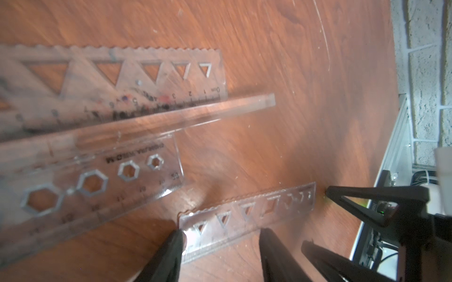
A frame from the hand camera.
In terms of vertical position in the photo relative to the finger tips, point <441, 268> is further down.
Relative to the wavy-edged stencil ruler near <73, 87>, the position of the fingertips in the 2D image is lower.
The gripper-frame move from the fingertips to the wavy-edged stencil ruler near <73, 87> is 2.5 in to the left, 3.1 in up and 0.3 in forward.
